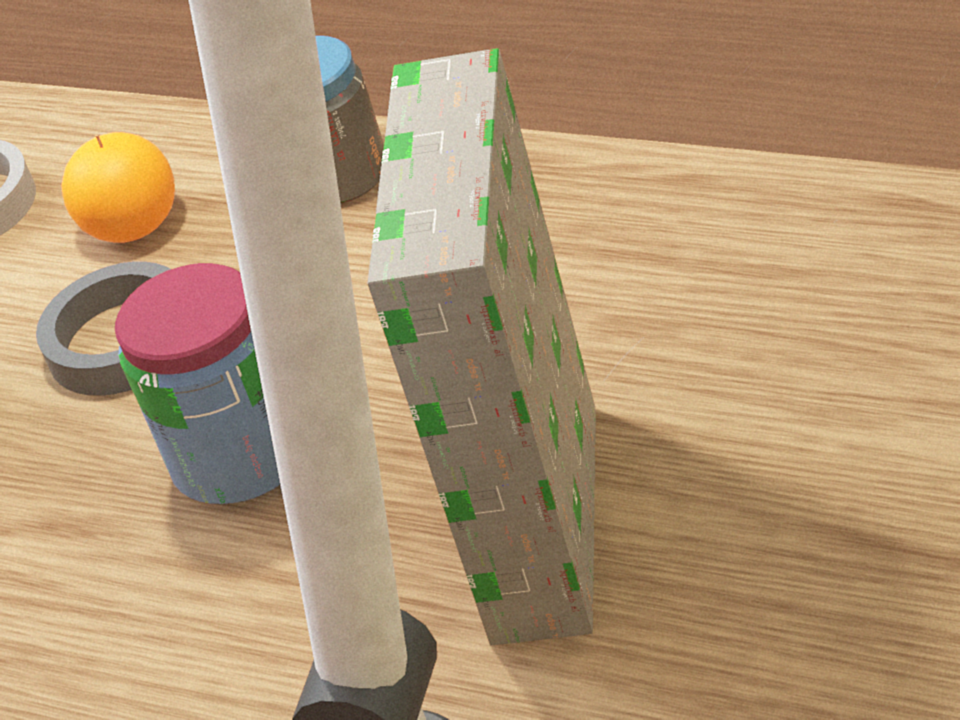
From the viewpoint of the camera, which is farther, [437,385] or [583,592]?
[583,592]

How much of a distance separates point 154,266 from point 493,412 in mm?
457

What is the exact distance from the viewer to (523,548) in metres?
1.23

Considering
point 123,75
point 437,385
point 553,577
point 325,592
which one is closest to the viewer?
point 325,592

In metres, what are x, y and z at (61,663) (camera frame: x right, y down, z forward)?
(-0.234, 0.170, 1.349)

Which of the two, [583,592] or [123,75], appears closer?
[583,592]

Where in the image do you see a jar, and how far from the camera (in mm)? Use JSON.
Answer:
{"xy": [199, 381], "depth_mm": 1344}

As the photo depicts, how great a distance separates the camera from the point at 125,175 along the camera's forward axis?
1584mm

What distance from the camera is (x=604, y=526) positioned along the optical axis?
1.33 meters

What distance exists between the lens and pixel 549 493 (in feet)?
3.96

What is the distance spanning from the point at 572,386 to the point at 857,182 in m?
0.28

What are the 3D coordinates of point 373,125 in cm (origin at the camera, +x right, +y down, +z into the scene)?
(-7.0, -15.5, 159.0)

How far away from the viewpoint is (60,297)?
1561 millimetres

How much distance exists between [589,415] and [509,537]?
16.4 centimetres

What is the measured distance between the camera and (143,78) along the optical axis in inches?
114.66

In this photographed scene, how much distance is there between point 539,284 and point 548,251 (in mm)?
51

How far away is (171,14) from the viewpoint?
3.01 m

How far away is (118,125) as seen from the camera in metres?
1.74
